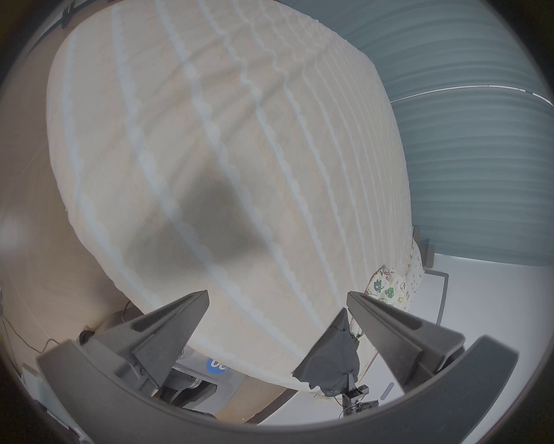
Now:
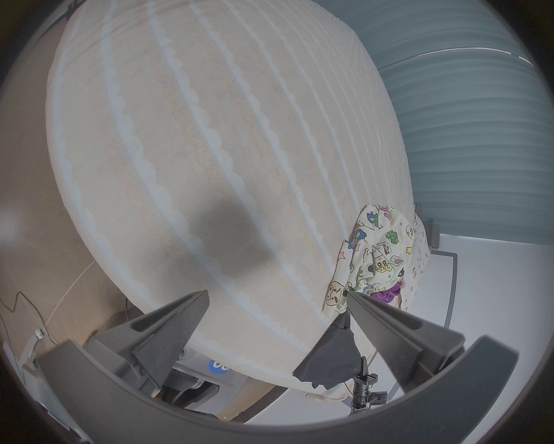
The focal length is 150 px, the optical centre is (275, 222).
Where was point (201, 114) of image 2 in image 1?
[298, 286]
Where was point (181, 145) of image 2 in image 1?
[290, 310]
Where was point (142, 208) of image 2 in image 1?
[273, 345]
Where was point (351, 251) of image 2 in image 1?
hidden
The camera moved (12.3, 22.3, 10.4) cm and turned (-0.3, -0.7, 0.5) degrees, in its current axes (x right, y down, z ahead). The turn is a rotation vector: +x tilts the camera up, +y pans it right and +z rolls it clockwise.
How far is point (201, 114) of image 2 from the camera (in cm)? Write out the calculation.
Match in image 1: (298, 286)
Lens distortion: too large to triangulate
Depth ≈ 13.1 cm
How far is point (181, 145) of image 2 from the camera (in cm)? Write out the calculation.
Match in image 1: (290, 310)
Lens distortion: too large to triangulate
Depth ≈ 12.5 cm
